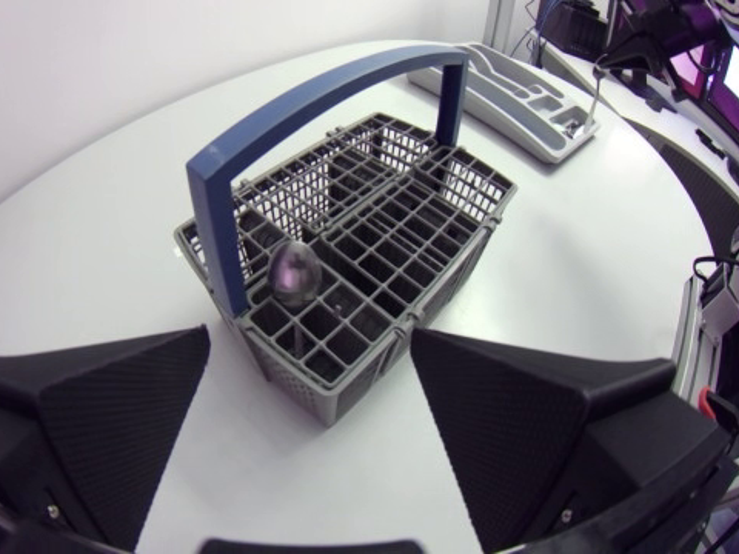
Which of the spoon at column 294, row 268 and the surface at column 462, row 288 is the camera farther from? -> surface at column 462, row 288
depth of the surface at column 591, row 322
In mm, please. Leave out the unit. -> 335
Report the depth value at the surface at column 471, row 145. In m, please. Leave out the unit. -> 0.495
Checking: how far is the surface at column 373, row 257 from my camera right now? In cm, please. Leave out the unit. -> 20.9
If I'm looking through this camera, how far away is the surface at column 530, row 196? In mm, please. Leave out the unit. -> 441
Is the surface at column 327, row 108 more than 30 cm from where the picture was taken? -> No.
